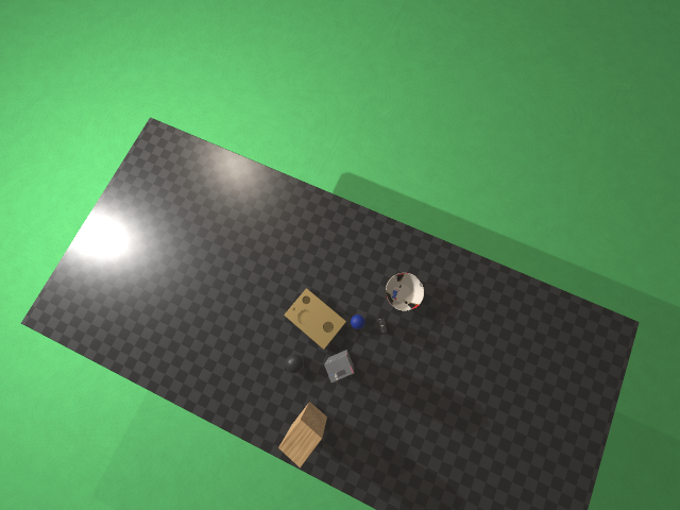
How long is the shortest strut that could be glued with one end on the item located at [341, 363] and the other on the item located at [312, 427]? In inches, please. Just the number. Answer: 3.9
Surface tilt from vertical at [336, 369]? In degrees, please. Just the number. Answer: 90
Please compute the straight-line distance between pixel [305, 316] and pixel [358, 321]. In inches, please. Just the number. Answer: 5.7
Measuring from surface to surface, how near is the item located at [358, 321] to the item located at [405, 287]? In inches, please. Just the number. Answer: 3.2
